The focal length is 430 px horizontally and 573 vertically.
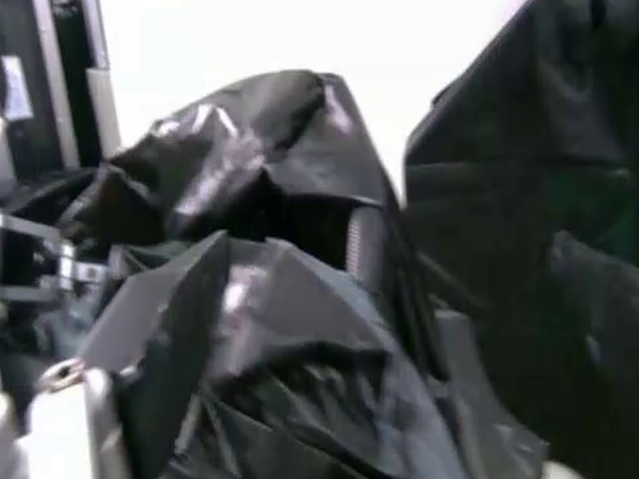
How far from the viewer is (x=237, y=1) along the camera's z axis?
22.37 inches

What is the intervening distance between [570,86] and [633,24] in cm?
4.9

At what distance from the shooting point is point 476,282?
1.297 ft

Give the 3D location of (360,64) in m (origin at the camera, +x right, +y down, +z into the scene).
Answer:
(0.046, -0.146, 0.474)

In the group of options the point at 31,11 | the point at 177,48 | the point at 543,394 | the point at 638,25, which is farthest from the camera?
the point at 31,11

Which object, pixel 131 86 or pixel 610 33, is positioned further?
pixel 131 86

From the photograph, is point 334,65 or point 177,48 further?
point 177,48

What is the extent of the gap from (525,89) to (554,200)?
0.238ft

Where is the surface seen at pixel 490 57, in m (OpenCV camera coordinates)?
(0.145, -0.115, 0.354)

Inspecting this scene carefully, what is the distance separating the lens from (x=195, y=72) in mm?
651

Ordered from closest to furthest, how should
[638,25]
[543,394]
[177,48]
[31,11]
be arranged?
[638,25], [543,394], [177,48], [31,11]

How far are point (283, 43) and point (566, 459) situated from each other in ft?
1.536

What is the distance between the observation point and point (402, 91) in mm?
449

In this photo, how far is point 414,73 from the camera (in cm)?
43.7

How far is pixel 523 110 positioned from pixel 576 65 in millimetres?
45

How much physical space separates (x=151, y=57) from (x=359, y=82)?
40.2cm

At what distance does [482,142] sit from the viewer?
14.42 inches

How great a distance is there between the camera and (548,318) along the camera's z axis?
367mm

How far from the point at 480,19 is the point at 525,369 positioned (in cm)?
24.9

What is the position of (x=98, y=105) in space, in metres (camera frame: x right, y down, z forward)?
(-0.590, -0.269, 1.179)

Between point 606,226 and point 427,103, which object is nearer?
point 606,226

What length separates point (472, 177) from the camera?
37.6 centimetres

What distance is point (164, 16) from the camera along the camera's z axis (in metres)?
0.667
